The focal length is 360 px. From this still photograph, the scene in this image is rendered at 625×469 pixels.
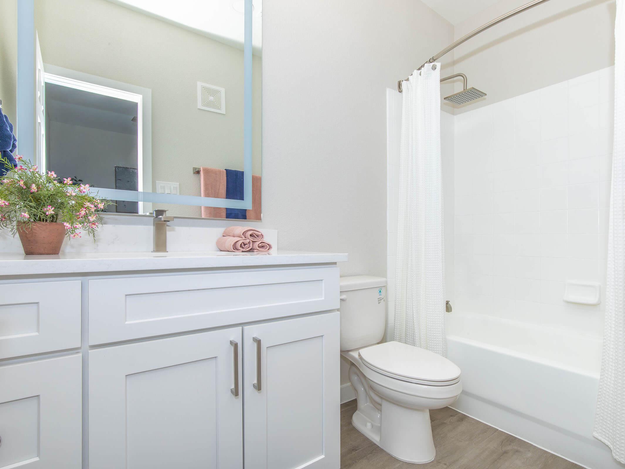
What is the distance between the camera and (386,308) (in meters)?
2.05

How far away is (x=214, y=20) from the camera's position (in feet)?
5.16

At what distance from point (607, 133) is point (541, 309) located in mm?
1042

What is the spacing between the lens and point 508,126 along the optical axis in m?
2.32

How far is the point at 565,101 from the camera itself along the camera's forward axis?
2.05m

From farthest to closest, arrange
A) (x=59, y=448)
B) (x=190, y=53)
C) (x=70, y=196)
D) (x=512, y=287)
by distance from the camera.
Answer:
(x=512, y=287), (x=190, y=53), (x=70, y=196), (x=59, y=448)

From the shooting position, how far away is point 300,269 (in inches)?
48.4

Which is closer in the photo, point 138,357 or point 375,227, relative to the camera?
point 138,357

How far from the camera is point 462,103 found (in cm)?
227

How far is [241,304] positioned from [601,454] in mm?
1572

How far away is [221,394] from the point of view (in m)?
1.05

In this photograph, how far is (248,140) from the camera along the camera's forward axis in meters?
1.65

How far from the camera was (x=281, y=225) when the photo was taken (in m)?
1.76

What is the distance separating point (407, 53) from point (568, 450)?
234cm

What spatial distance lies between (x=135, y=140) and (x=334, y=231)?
105 centimetres

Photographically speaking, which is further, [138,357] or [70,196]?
[70,196]

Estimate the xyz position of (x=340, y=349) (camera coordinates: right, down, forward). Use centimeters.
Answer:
(14, 58, 178)

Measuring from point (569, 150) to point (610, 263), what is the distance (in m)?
0.92

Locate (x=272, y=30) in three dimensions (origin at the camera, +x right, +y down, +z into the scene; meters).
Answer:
(-0.19, -1.00, 1.75)

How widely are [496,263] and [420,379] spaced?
133cm

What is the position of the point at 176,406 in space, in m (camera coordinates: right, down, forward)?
(-0.37, 0.47, 0.98)

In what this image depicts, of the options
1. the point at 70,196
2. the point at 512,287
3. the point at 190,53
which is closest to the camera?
the point at 70,196

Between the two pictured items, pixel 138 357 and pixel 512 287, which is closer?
pixel 138 357
